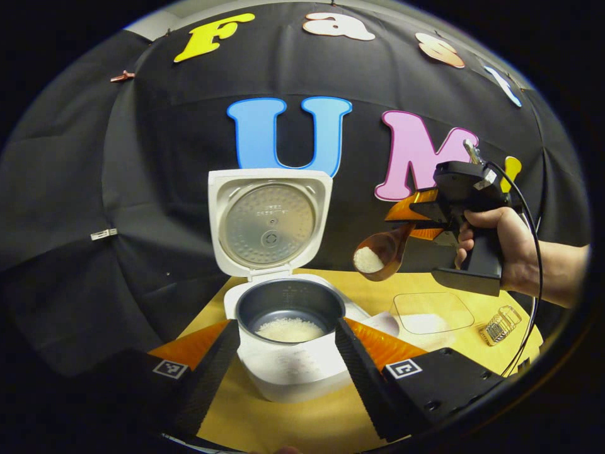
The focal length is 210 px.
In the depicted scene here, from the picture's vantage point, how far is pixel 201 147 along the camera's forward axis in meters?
0.499

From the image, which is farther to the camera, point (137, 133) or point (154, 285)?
point (154, 285)

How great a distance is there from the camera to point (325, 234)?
2.100 feet

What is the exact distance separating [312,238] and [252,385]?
373 mm

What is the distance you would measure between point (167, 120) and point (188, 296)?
0.762 m

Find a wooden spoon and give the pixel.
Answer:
(380,252)

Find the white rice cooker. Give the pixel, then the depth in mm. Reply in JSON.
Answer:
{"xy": [288, 353], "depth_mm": 190}

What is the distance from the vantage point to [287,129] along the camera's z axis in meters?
0.476

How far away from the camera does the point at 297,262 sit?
46.1 centimetres

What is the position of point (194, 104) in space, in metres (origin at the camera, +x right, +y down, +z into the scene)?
(-0.309, -0.420, 0.431)

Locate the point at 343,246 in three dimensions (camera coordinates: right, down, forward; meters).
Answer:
(0.136, 0.072, 0.661)

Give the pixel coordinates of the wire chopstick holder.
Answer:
(501, 325)

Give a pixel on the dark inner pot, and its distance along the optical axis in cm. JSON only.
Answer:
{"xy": [290, 307], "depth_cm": 45.3}

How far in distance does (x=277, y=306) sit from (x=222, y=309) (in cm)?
17.5

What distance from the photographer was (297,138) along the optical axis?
48.7 centimetres

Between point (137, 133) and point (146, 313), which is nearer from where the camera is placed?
point (137, 133)

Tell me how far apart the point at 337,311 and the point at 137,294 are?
0.695 meters

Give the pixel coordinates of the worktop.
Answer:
[288,425]

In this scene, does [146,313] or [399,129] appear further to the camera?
[146,313]

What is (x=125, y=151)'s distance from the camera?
1.431 feet

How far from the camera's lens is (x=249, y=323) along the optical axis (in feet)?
1.170

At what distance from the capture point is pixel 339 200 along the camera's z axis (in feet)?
1.877
